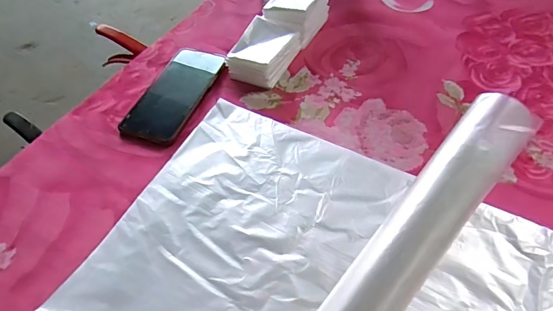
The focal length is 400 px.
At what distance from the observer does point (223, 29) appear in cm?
61.3

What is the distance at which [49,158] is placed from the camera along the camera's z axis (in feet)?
1.541

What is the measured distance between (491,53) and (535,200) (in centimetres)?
22.1

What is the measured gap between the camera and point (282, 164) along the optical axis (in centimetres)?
44.3

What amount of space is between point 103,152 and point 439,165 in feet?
1.228

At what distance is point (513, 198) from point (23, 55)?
1.548 meters

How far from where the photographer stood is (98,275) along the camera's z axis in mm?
376

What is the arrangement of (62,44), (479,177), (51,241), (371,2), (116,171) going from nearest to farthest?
(479,177) < (51,241) < (116,171) < (371,2) < (62,44)

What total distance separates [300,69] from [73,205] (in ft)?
1.042

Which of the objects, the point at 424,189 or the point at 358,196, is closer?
the point at 424,189

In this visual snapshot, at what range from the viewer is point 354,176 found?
0.424m

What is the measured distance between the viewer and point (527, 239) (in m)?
0.379

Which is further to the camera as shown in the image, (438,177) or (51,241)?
(51,241)

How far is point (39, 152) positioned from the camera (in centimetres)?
47.6

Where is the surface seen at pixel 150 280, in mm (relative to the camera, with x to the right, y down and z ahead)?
(-117, 116, 374)

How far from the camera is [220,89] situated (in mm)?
525

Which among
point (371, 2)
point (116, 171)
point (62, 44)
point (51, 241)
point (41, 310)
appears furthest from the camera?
point (62, 44)

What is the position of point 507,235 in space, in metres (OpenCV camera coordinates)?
(0.218, 0.076, 0.381)

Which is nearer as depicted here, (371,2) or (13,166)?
(13,166)

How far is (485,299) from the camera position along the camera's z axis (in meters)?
0.350

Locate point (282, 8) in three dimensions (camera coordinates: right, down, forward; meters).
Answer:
(0.008, -0.193, 0.530)

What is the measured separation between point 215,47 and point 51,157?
264mm

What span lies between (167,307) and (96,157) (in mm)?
205
